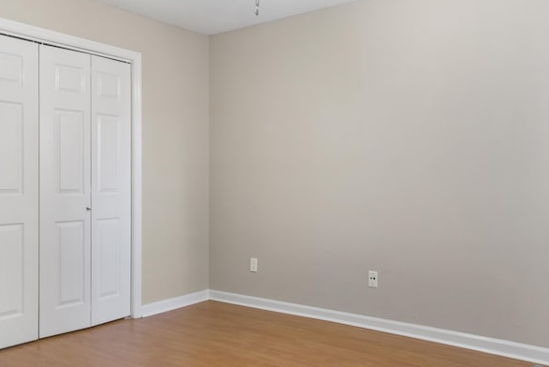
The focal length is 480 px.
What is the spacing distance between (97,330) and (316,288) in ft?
5.87

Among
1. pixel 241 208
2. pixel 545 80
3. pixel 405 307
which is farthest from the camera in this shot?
pixel 241 208

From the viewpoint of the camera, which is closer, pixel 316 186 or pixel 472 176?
pixel 472 176

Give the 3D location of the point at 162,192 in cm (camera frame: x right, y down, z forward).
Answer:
(-102, 8, 437)

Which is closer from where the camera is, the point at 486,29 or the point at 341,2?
the point at 486,29

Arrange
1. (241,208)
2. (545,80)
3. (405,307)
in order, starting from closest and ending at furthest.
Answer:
(545,80) < (405,307) < (241,208)

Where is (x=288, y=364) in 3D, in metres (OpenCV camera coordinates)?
(0.09, 1.15, 3.04)

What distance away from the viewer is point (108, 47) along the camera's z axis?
3.89m

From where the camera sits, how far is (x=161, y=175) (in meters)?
4.35

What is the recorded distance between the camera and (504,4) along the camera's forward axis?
10.5ft

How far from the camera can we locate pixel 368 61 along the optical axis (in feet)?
12.4

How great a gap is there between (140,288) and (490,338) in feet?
9.10

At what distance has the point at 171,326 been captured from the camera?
12.7 feet

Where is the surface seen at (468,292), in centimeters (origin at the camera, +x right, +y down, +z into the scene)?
(136, 76, 334)

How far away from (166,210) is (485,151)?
108 inches

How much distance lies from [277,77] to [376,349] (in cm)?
244

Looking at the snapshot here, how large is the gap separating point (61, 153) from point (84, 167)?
216 mm

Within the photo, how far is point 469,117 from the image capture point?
3.34 meters

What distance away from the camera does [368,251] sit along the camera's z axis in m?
3.79

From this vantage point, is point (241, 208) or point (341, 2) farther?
point (241, 208)

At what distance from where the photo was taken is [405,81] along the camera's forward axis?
362 centimetres

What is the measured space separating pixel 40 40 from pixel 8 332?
207cm

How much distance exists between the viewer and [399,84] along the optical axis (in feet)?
11.9
